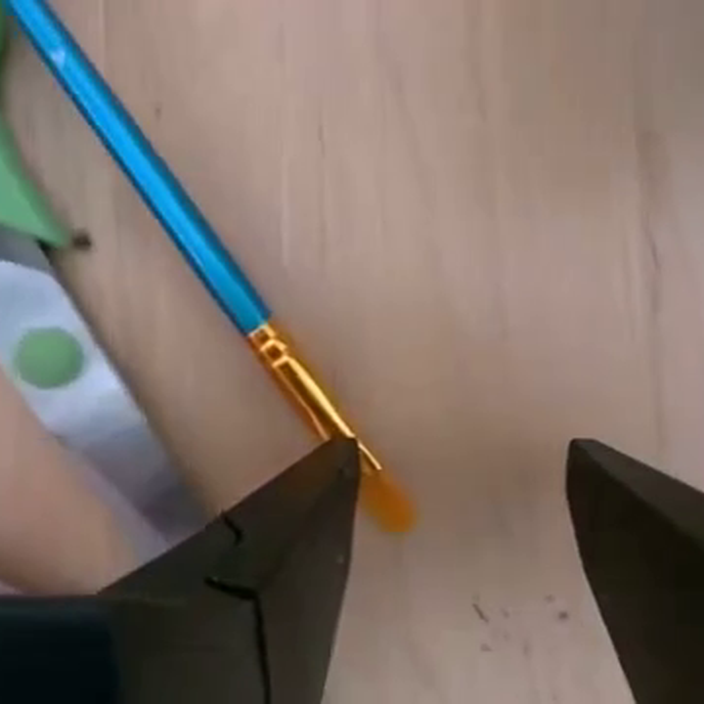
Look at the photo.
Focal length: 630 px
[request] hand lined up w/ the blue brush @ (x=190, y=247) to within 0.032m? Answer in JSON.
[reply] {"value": false}
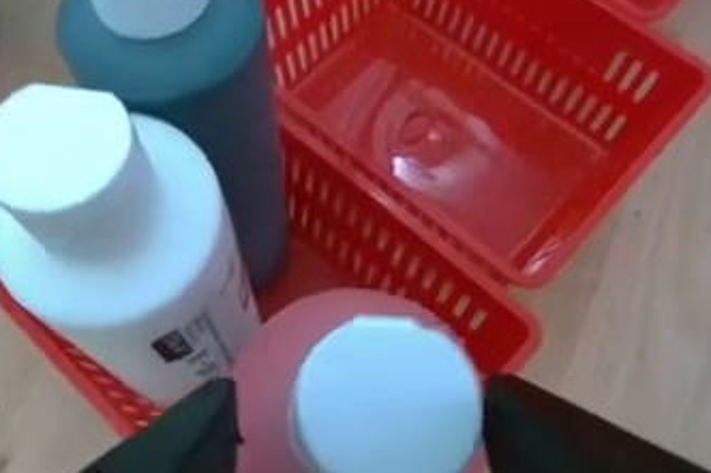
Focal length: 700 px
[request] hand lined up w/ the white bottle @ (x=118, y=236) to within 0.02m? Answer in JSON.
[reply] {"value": false}
